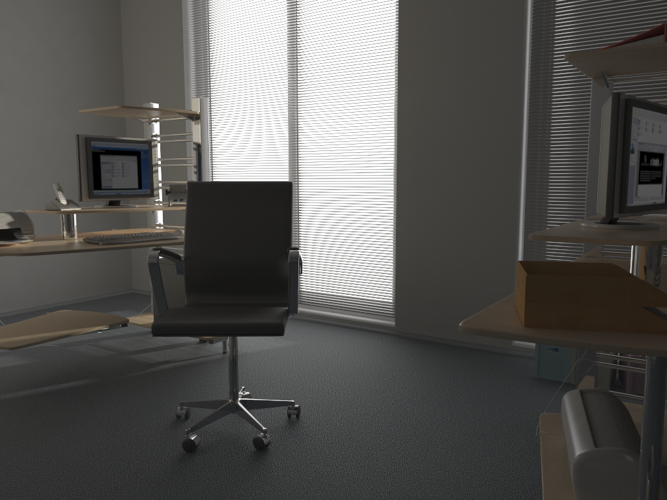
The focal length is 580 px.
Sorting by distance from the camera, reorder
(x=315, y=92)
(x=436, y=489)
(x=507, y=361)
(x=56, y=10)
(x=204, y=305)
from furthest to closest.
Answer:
1. (x=56, y=10)
2. (x=315, y=92)
3. (x=507, y=361)
4. (x=204, y=305)
5. (x=436, y=489)

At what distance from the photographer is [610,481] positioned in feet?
4.31

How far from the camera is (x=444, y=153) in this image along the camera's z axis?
11.9ft

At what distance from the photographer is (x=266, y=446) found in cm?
229

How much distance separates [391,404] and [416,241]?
1.36m

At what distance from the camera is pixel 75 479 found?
6.71 feet

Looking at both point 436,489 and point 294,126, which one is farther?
point 294,126

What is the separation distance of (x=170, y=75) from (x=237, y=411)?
3.44m

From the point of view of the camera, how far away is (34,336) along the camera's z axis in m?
2.88

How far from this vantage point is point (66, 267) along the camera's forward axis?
4918 mm

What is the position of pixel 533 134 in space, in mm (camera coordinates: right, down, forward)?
(1172, -677, 3380)

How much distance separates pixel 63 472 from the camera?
6.87 feet

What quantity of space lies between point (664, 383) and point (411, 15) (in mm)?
3040

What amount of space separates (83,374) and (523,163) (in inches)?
110

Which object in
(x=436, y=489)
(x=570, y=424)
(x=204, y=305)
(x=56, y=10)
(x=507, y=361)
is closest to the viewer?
(x=570, y=424)

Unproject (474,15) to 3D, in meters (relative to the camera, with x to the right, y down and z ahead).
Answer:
(0.84, -1.39, 3.44)

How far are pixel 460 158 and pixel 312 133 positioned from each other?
1.29 meters

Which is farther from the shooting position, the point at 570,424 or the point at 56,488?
the point at 56,488

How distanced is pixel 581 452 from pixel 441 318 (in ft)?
7.91

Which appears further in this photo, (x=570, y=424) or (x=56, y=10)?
(x=56, y=10)

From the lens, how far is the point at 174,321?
2123 mm

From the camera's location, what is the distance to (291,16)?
436 centimetres

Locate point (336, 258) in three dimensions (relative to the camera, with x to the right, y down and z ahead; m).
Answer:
(0.02, 0.07, 4.39)
